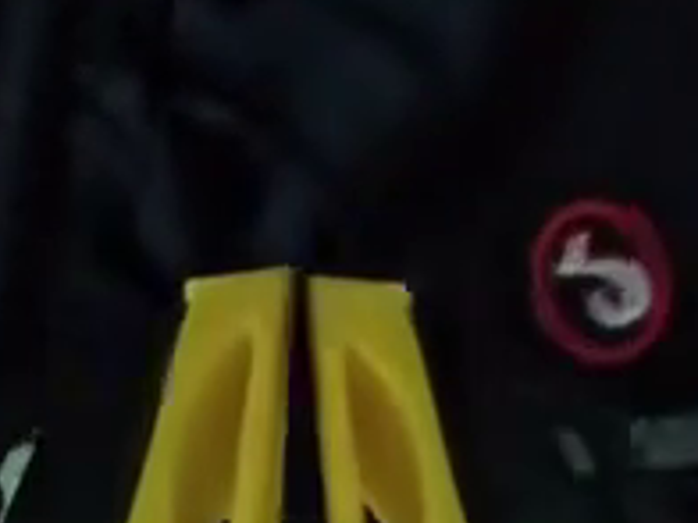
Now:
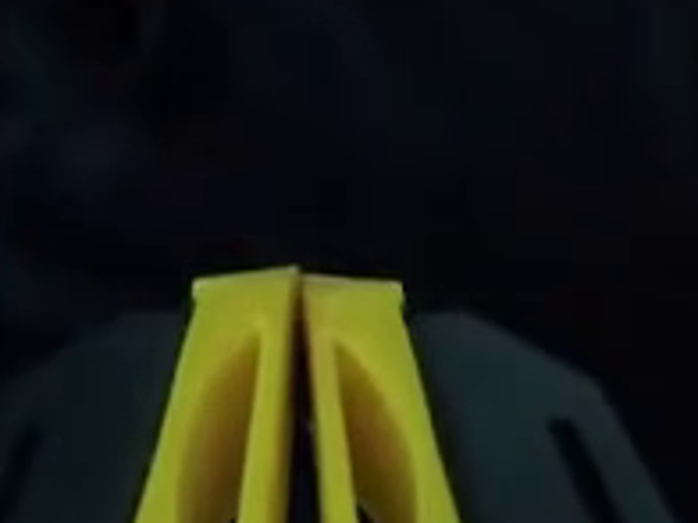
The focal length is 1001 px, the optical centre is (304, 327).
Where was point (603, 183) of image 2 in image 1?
out of view
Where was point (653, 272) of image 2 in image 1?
out of view
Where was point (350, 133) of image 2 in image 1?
out of view
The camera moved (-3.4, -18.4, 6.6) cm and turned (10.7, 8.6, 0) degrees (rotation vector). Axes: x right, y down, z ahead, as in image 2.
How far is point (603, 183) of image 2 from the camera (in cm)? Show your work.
Match in image 1: out of view, so can't triangulate
Depth by eye ≈ 36.2 cm
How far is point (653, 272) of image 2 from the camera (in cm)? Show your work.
Match in image 1: out of view, so can't triangulate
Depth by eye ≈ 36.3 cm
